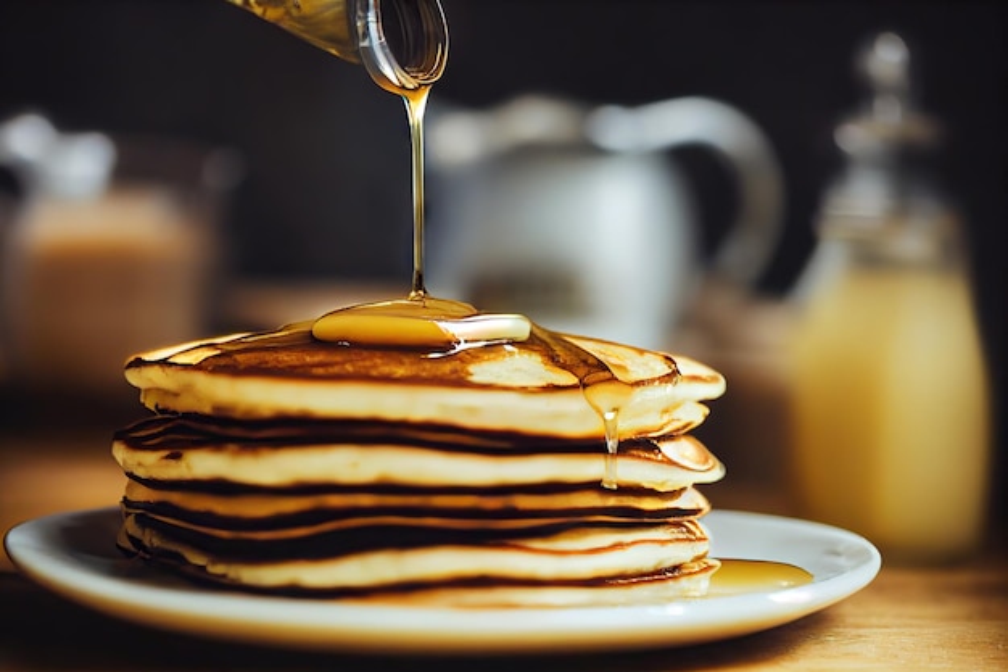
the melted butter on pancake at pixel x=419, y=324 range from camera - 49.5 cm
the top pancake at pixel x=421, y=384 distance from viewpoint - 46.9 cm
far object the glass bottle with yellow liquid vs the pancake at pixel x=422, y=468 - the glass bottle with yellow liquid
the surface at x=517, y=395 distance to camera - 47.3 cm
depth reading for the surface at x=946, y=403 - 66.0 cm
